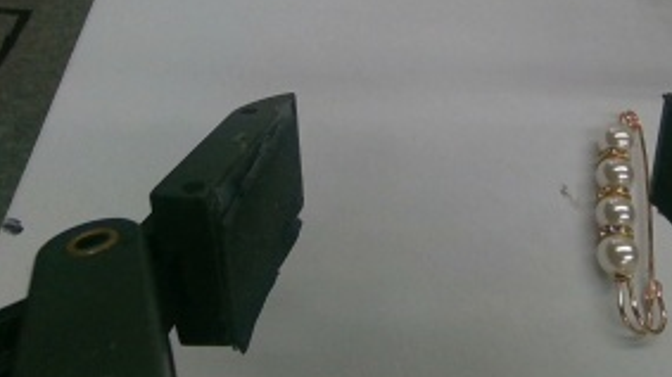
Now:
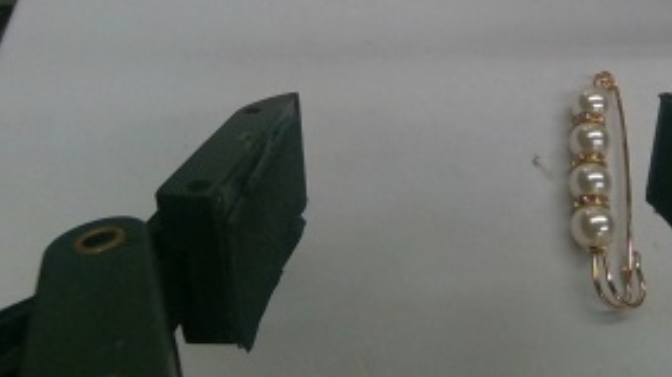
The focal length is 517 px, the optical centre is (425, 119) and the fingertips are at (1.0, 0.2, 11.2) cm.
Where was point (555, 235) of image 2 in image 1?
[582, 261]
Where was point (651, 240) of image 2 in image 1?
[671, 272]
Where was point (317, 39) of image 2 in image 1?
[360, 64]
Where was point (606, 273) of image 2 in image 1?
[630, 300]
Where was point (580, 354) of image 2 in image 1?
[604, 376]
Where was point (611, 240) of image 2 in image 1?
[635, 269]
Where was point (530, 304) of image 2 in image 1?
[557, 325]
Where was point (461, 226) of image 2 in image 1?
[493, 248]
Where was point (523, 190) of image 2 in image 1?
[550, 217]
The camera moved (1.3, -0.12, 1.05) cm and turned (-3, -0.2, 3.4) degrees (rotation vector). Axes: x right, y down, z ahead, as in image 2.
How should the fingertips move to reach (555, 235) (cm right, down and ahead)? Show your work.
In image 1: (582, 261)
Lens distortion: small
With the camera's turn undone = (582, 261) rotated by (3, 0.2, -3.4) degrees = (589, 223)
Parallax in x = 589 − 555 = 34 px
Pixels from centre = 589 − 425 = 164 px
Depth = (focal length × move right − pixels from centre × move ahead) / parallax = (517 × 1.3 − 164 × 1.05) / 34 = (672.1 − 172.2) / 34 = 499.9 / 34 = 14.7 cm
Right of the camera = (x − centre x) × depth / focal length = (555 − 425) × 14.7 / 517 = 3.7 cm
Down from the camera = (y − centre y) × depth / focal length = (235 − 119) × 14.7 / 517 = 3.3 cm
Offset = (right, down, depth) − fingertips = (3.7, 3.3, 14.7) − (1.0, 0.2, 11.2) = (2.7, 3.1, 3.5) cm
Between the fingers? no
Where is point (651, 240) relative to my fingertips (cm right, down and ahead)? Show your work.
In image 1: (671, 272)
Lens distortion: small
With the camera's turn undone = (671, 272) rotated by (3, 0.2, -3.4) degrees = (678, 229)
Parallax in x = 678 − 651 = 27 px
Pixels from centre = 678 − 425 = 253 px
Depth = (focal length × move right − pixels from centre × move ahead) / parallax = (517 × 1.3 − 253 × 1.05) / 27 = (672.1 − 265.65) / 27 = 406.45 / 27 = 15.1 cm
Right of the camera = (x − centre x) × depth / focal length = (651 − 425) × 15.1 / 517 = 6.6 cm
Down from the camera = (y − centre y) × depth / focal length = (240 − 119) × 15.1 / 517 = 3.5 cm
Offset = (right, down, depth) − fingertips = (6.6, 3.5, 15.1) − (1.0, 0.2, 11.2) = (5.6, 3.3, 3.9) cm
Between the fingers? no
